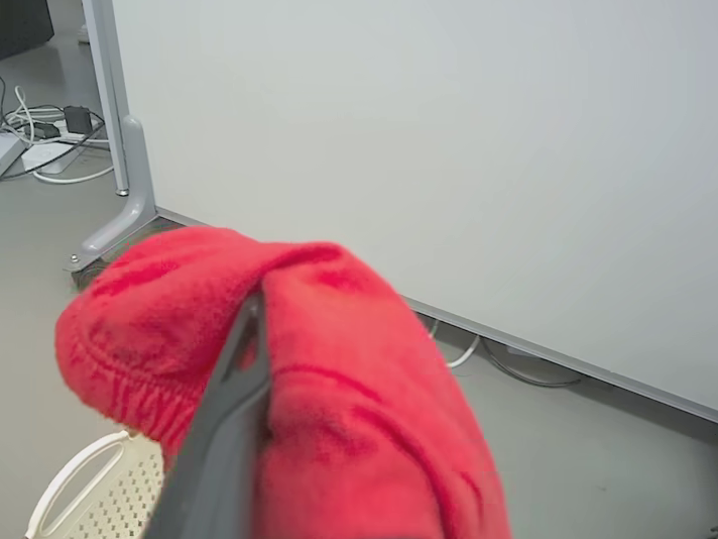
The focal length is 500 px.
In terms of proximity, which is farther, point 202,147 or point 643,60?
point 202,147

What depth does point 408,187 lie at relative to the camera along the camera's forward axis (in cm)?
65.5

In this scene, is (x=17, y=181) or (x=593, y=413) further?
(x=17, y=181)

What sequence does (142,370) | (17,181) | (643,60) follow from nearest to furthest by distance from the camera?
(142,370) < (643,60) < (17,181)

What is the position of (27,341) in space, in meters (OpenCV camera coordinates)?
(-0.506, 0.110, 0.681)

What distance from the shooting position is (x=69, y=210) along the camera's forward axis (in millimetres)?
948

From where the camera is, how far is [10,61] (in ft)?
5.106

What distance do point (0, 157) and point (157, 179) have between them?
0.530 metres

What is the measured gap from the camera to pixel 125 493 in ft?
1.492

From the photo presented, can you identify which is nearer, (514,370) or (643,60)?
(643,60)

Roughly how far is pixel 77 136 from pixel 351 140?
2.877 ft

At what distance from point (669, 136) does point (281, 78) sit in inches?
17.00

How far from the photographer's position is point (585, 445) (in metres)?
0.701

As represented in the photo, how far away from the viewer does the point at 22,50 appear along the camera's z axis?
163.9 cm

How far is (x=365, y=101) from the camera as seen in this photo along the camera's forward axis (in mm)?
610

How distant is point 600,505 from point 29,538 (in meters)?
0.629

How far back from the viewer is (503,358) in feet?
2.600

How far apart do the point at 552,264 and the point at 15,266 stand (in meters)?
0.861

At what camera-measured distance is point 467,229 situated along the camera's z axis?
658mm

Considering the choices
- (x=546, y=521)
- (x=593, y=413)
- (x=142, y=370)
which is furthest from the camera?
(x=593, y=413)

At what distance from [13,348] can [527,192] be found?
0.742m

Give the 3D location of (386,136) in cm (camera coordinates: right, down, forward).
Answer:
(3.1, -16.4, 62.6)

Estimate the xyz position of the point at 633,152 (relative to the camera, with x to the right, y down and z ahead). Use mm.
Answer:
(275, -118, 540)
